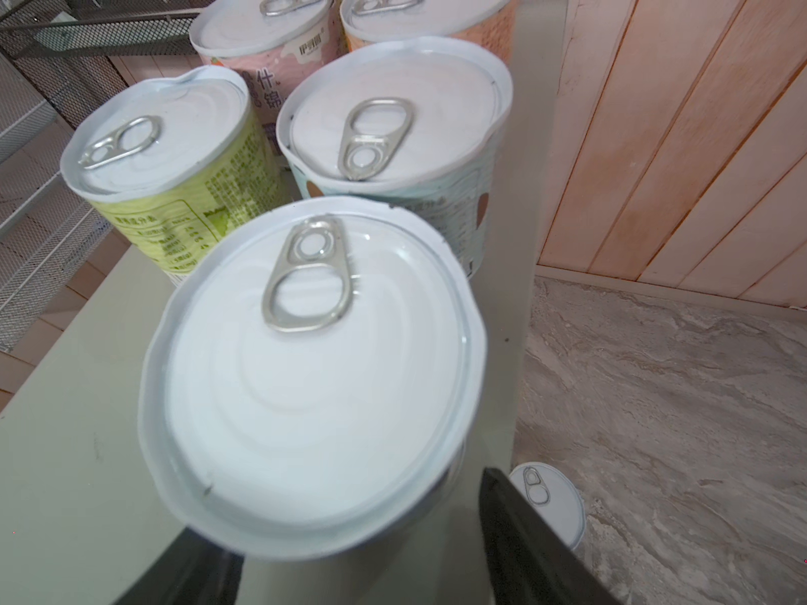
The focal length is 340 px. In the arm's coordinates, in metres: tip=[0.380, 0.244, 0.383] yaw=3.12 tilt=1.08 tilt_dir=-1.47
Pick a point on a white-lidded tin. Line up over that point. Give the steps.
White-lidded tin: pixel (305, 417)
Going straight down, the gripper lands at: (356, 490)
Offset right in the image ≈ -0.001 m
Offset up in the image ≈ 0.007 m
Image right, in the arm's axes = (cos(yaw), sin(yaw)) = (cos(3.12), sin(3.12)) = (-1.000, 0.022)
Image up, in the arm's axes = (-sin(yaw), cos(yaw)) = (-0.022, -1.000)
Move = offset right × image right + offset up × image up = -0.001 × (-1.000, 0.022) + 0.007 × (-0.022, -1.000) = (0.001, -0.007) m
Goal = tip + move = (0.380, 0.244) + (0.001, -0.007) = (0.381, 0.237) m
Distance to move = √(0.001² + (-0.007)²) = 0.007 m
Lined up before moving (within 0.02 m)? 0.007 < 0.02, so yes
